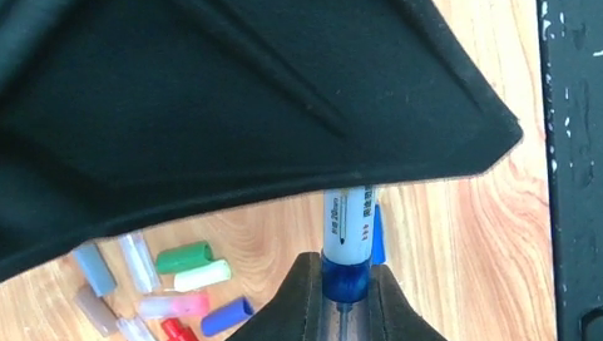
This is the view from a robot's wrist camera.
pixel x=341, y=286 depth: 0.12 m
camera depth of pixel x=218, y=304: 0.32 m
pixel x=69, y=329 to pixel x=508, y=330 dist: 0.26 m
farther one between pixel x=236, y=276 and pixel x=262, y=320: pixel x=236, y=276
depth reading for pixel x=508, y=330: 0.29 m
